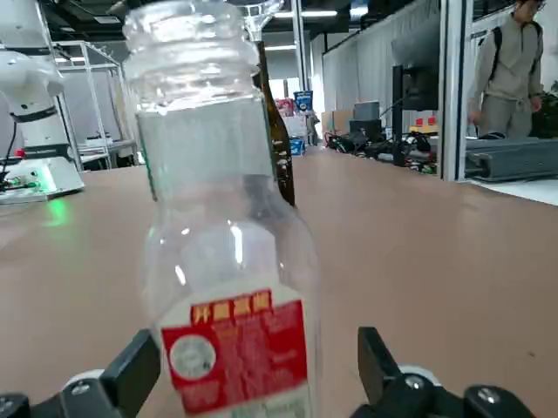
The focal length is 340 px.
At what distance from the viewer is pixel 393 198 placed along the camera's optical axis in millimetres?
628

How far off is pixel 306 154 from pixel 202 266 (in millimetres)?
1364

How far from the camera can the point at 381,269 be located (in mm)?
361

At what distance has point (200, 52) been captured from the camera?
99mm

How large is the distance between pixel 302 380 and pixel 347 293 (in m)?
0.222

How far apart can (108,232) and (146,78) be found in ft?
1.854

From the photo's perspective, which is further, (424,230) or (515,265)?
(424,230)

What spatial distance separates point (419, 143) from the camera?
108.0cm

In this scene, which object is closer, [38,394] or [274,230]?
[274,230]

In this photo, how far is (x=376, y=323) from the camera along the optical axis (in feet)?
0.890

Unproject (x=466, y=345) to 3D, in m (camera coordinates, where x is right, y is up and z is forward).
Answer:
(0.131, -0.095, 0.236)

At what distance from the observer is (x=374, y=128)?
1538 millimetres

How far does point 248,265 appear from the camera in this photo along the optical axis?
10.0 centimetres

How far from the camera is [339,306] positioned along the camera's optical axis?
0.300m

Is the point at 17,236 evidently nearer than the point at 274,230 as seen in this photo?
No

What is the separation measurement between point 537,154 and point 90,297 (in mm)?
858

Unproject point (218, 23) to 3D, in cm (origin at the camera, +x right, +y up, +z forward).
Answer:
(-1.9, 5.7, 10.2)
